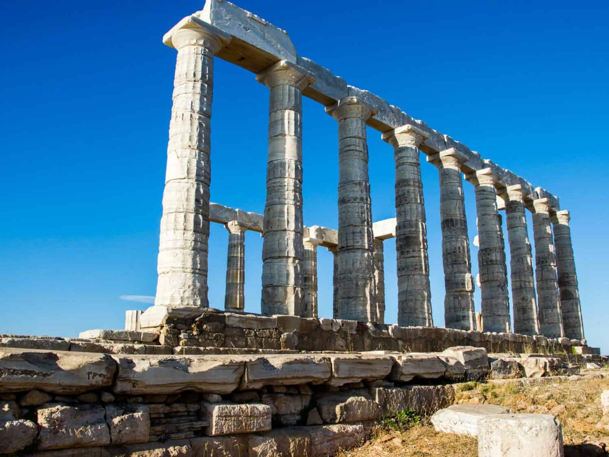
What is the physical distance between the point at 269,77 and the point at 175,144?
4.36 metres

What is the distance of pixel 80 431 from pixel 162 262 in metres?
7.33

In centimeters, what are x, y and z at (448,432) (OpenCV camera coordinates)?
(201, 283, 792)

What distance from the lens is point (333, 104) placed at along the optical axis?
61.0 feet

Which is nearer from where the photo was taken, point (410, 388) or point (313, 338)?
point (410, 388)

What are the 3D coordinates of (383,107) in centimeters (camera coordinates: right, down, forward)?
(274, -420, 1976)

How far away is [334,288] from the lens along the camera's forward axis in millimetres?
27310

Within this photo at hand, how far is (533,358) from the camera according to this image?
43.1ft

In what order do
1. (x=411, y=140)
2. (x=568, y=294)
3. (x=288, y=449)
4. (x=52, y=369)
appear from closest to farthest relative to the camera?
(x=52, y=369) < (x=288, y=449) < (x=411, y=140) < (x=568, y=294)

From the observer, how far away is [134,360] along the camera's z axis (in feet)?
20.3

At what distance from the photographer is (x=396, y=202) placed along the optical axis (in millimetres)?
20329

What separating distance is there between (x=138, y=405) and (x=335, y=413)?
275cm

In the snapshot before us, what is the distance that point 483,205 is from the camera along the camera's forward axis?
2380 cm

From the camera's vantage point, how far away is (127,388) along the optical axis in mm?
6000

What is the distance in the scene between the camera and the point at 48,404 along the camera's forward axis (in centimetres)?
556

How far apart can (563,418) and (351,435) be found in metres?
3.07

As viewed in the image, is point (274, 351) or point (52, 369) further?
point (274, 351)

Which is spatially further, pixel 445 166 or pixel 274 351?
pixel 445 166

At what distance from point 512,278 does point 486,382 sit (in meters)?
15.9

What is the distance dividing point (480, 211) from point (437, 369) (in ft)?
49.9

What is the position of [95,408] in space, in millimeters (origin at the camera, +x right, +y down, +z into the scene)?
(-2108, 1818, 5809)

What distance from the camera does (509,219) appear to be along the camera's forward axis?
85.0 ft

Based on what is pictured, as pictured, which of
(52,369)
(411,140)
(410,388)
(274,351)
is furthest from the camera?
(411,140)
